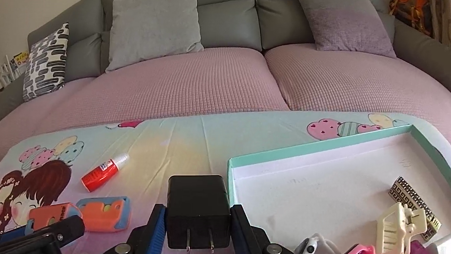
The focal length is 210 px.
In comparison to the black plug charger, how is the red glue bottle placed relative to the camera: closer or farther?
Farther

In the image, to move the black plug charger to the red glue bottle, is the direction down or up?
Up

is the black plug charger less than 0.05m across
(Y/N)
Y

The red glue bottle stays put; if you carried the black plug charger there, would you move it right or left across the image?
Left

